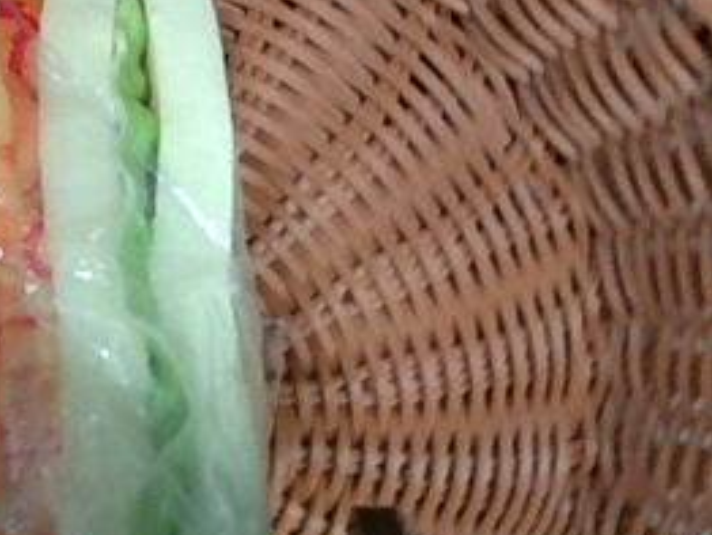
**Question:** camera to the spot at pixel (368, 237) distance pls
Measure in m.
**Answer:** 0.209

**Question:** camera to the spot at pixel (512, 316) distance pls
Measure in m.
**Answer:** 0.218

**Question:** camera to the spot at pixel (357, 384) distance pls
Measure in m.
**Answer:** 0.215

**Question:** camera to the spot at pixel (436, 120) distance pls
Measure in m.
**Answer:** 0.206

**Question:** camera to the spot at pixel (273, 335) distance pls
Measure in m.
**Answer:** 0.210

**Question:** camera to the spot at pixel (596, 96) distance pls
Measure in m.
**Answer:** 0.197

